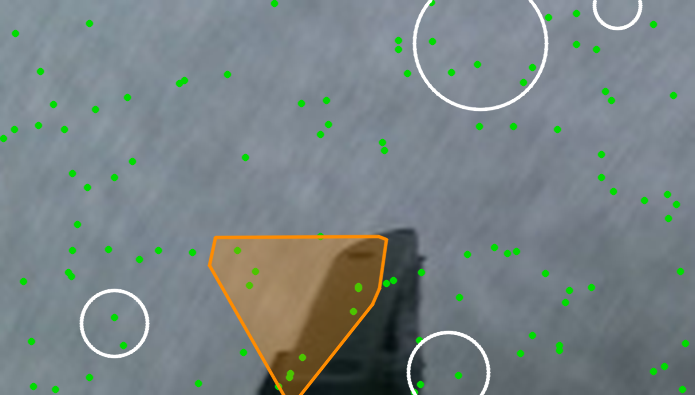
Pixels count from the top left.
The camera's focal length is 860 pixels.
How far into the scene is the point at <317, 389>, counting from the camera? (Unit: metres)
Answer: 0.070
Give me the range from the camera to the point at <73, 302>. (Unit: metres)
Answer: 0.148
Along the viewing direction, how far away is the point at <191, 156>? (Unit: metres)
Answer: 0.160
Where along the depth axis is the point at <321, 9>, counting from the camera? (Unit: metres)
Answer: 0.171
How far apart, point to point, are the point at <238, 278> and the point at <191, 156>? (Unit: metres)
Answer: 0.029
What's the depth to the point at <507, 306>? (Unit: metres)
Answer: 0.136
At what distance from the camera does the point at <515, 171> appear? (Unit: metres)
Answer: 0.148
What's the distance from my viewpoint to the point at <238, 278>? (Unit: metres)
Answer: 0.141
